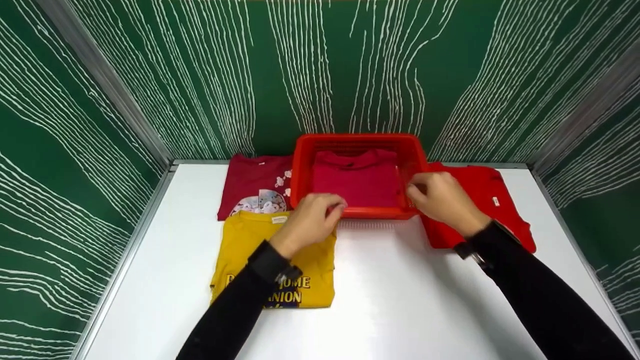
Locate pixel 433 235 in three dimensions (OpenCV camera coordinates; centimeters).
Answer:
(31.1, 13.2, 65.5)

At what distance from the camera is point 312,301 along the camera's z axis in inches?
23.06

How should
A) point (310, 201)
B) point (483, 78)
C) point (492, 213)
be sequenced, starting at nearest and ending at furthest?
point (310, 201) < point (483, 78) < point (492, 213)

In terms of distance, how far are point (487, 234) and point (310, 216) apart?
301 mm

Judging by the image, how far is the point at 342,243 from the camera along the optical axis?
26.74 inches

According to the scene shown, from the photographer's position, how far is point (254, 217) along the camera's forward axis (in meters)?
0.716

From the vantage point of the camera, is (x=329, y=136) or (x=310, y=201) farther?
(x=329, y=136)

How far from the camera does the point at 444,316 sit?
1.836ft

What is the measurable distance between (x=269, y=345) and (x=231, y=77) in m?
0.609

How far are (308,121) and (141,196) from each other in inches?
22.76

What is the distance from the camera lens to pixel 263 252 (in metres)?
0.486

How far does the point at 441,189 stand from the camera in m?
0.489

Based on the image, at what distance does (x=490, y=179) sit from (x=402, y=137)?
0.278 meters

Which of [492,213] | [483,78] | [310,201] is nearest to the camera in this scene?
[310,201]

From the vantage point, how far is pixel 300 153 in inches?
29.04

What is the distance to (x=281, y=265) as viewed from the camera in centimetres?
48.8

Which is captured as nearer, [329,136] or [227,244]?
[227,244]

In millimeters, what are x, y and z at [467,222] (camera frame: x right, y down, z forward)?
(276, 70, 457)

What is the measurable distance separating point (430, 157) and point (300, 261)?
528mm

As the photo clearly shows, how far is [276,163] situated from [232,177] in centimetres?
14.2

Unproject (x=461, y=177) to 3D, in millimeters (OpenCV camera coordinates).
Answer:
(444, -14, 763)

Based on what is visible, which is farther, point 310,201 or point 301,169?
point 301,169

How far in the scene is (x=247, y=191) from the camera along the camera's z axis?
0.786m
